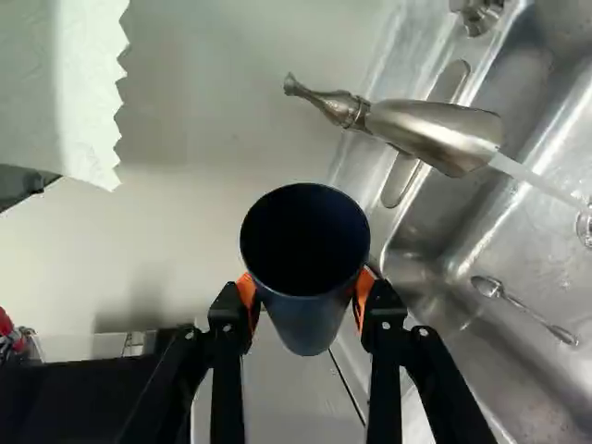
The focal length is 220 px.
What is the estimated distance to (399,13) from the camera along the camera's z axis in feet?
1.217

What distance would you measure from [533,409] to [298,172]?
1.713 ft

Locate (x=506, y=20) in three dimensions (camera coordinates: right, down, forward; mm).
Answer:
(288, -302, 300)

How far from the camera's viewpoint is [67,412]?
320 millimetres

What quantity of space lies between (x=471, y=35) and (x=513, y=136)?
183 millimetres

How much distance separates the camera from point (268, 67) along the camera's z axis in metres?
0.362

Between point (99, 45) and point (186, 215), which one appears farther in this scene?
point (186, 215)

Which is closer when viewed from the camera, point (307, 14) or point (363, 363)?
point (307, 14)

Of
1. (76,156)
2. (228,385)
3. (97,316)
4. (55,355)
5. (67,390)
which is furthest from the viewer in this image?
(97,316)

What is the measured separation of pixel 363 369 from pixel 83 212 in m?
0.601

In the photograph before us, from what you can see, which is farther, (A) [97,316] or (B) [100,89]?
(A) [97,316]

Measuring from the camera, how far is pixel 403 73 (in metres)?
0.414

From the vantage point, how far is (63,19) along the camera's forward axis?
0.487ft

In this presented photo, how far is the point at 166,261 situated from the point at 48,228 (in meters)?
0.191

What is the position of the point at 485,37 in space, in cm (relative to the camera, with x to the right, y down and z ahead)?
(27.3, -29.5, 32.4)

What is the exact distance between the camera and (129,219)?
1.333 feet

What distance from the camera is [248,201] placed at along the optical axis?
47.2cm

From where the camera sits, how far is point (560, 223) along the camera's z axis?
0.370m

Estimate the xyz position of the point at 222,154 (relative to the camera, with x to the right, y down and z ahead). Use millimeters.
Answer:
(-151, -140, 406)

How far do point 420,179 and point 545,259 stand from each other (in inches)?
10.23

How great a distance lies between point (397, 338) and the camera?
4.69 inches

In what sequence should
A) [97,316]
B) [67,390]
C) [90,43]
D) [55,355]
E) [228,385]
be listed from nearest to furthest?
[228,385], [90,43], [67,390], [55,355], [97,316]

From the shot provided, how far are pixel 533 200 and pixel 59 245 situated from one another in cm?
86.4
